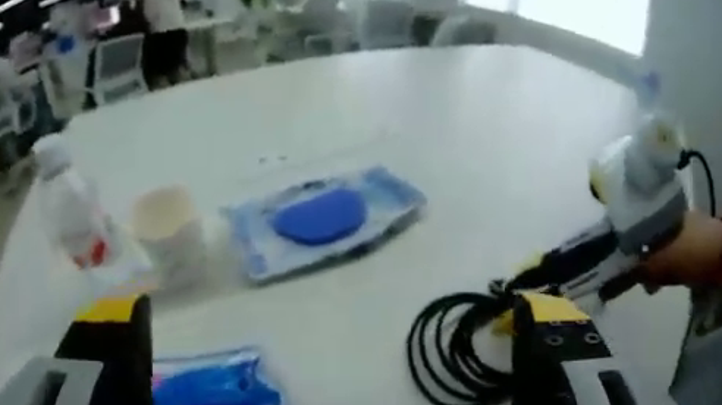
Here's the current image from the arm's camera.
A person facing toward the camera: which side of the blue disc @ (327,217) is the paper cup on for them, right or left?
right
If a sheet were pulled sideways across the picture so it covered the blue disc before the paper cup, which side would it come from, left or right?
right
